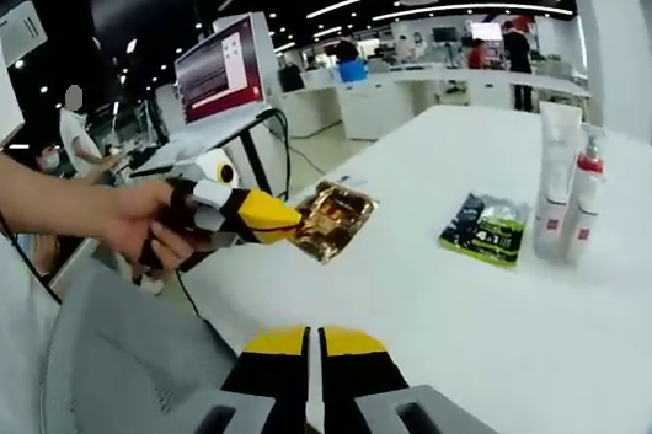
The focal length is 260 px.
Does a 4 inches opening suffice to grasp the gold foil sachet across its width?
yes

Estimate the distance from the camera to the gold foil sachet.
~8 inches

